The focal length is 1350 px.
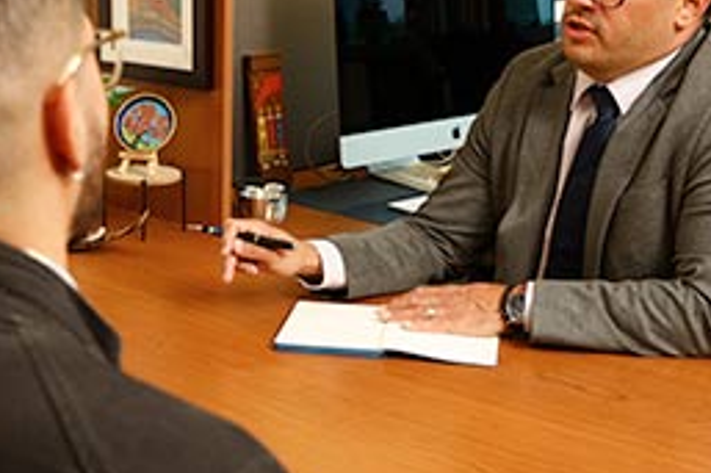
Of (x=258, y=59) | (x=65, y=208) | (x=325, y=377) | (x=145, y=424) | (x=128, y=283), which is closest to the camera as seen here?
(x=145, y=424)

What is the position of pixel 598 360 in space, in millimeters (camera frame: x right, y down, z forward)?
(330, 171, 1923)

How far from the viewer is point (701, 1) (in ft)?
6.92

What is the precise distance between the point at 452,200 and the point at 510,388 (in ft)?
1.86

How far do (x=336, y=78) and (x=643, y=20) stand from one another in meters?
0.86

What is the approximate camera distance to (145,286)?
2157 millimetres

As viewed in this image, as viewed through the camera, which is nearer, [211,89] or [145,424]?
[145,424]

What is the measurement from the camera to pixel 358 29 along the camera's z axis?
262 centimetres

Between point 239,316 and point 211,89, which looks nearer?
point 239,316

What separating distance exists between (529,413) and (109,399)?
1025 millimetres

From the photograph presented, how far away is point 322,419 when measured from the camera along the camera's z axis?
1.66 metres

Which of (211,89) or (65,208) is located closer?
(65,208)

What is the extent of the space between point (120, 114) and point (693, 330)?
107cm

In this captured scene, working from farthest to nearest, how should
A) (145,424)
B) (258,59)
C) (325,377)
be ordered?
(258,59) → (325,377) → (145,424)

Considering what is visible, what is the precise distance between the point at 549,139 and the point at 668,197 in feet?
0.71

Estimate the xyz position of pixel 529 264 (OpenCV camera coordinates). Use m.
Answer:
(0.27, 0.04, 2.20)

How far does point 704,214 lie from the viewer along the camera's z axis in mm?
2017

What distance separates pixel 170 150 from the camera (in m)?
2.58

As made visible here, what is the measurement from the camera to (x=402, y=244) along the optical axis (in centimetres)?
222

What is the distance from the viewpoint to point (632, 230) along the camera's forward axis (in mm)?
2093

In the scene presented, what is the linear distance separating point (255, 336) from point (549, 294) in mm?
416

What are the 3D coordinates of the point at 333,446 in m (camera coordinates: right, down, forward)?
(-0.03, 0.24, 1.59)

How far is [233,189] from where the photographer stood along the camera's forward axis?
2694 mm
